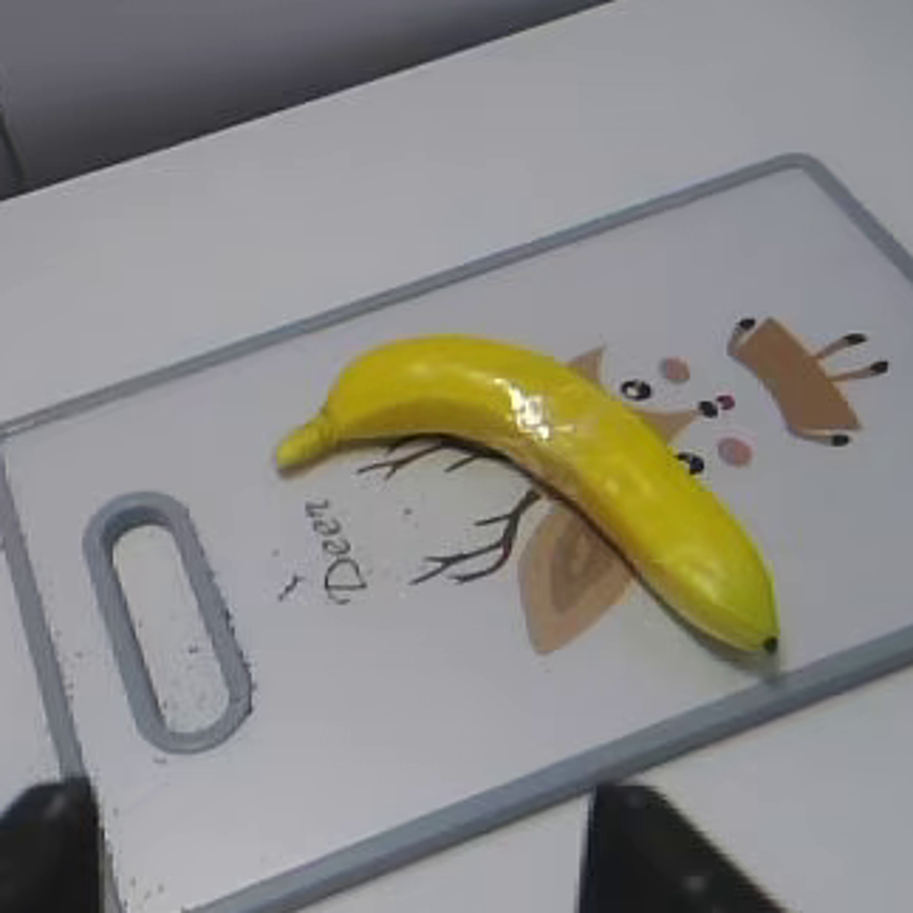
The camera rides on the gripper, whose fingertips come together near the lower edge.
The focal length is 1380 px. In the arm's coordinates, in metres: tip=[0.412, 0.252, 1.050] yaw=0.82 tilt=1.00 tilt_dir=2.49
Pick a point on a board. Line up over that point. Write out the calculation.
Board: pixel (334, 671)
Where the gripper would land: below the image
Offset right in the image ≈ -0.037 m
Offset up in the image ≈ 0.189 m
Image right, in the arm's axes = (cos(yaw), sin(yaw)) = (cos(0.82), sin(0.82)) = (0.682, 0.731)
Image up, in the arm's axes = (-sin(yaw), cos(yaw)) = (-0.731, 0.682)
Move = offset right × image right + offset up × image up = -0.037 × (0.682, 0.731) + 0.189 × (-0.731, 0.682) = (-0.163, 0.102) m
Target = tip + move = (0.412, 0.252) + (-0.163, 0.102) = (0.249, 0.354) m
Length of the move = √((-0.163)² + 0.102²) = 0.192 m
Lined up before the move (within 0.02 m)? 0.192 ≥ 0.02, so no
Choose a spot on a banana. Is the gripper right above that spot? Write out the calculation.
Banana: pixel (484, 391)
Where the gripper would land: below the image
Offset right in the image ≈ 0.019 m
Offset up in the image ≈ 0.279 m
Image right, in the arm's axes = (cos(yaw), sin(yaw)) = (cos(0.82), sin(0.82)) = (0.682, 0.731)
Image up, in the arm's axes = (-sin(yaw), cos(yaw)) = (-0.731, 0.682)
Move = offset right × image right + offset up × image up = 0.019 × (0.682, 0.731) + 0.279 × (-0.731, 0.682) = (-0.191, 0.204) m
Target = tip + move = (0.412, 0.252) + (-0.191, 0.204) = (0.221, 0.456) m
Length of the move = √((-0.191)² + 0.204²) = 0.279 m
Lined up (within 0.02 m)? 0.279 ≥ 0.02, so no
